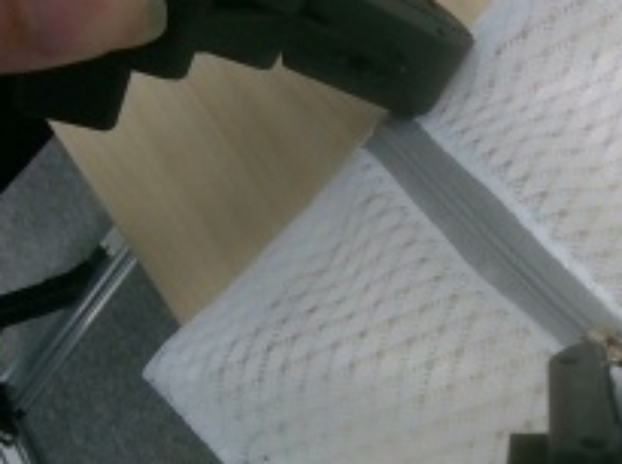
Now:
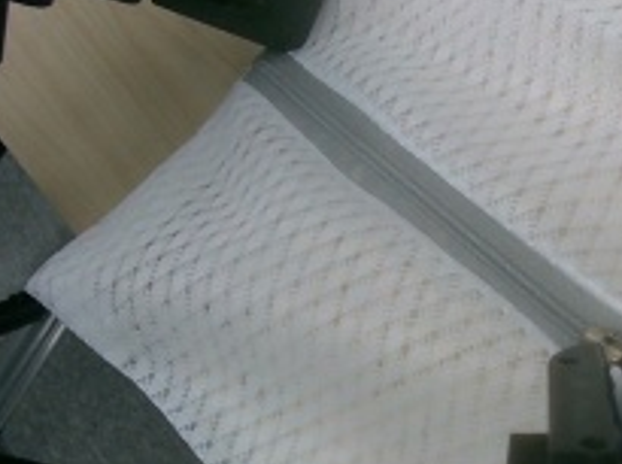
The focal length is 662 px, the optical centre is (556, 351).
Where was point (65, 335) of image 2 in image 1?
[96, 322]
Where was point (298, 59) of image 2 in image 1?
[424, 125]
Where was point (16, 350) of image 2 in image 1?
[48, 333]
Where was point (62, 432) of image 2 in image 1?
[86, 419]
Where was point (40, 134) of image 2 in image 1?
[127, 173]
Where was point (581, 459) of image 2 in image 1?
on the gripper
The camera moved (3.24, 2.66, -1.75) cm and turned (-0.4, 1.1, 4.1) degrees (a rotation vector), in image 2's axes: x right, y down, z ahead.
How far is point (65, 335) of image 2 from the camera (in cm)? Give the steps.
In image 1: (96, 322)
Lens distortion: too large to triangulate
Depth by eye ≈ 113.3 cm
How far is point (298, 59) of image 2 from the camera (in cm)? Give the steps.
In image 1: (424, 125)
Lens distortion: small
Corrected for the turn = (424, 125) rotated by (0.4, -1.1, -4.1) degrees = (394, 129)
Disparity in x = 394 - 298 = 96 px
Pixels from centre = 394 - 556 = -162 px
Depth = (focal length * move right - pixels from centre * move ahead) / disparity = (662 * 3.24 - (-162) * (-1.75)) / 96 = (2144.88 - 283.5) / 96 = 1861.38 / 96 = 19.4 cm
